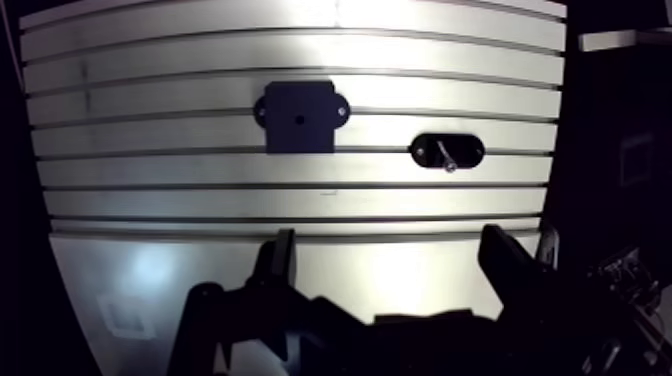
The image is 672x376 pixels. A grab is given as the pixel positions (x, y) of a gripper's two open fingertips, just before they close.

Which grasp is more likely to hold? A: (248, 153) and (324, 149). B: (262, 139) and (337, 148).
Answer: B

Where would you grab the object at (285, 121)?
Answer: [[262, 115], [340, 115]]

